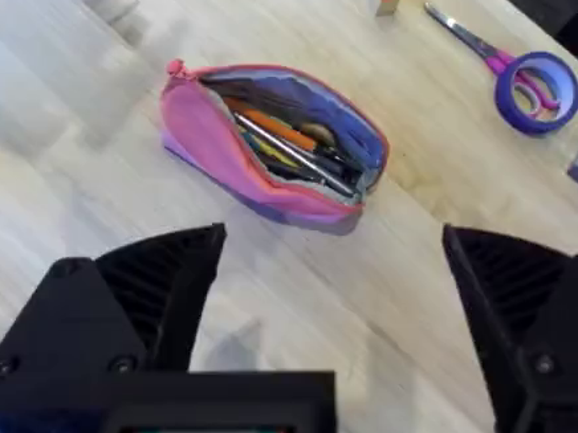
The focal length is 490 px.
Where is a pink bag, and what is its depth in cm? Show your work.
Location: (277, 88)
Edges: (162, 97), (381, 173)
Size in pixels = sqrt((381 - 162)**2 + (173 - 97)**2) = 232 px
Physical size ~ 22.3 cm
Depth = focal length * physical size / size in pixels = 490 * 22.3 / 232 = 47.1 cm
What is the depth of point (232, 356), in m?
0.446
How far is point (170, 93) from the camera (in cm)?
45.1
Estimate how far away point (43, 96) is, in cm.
48.5
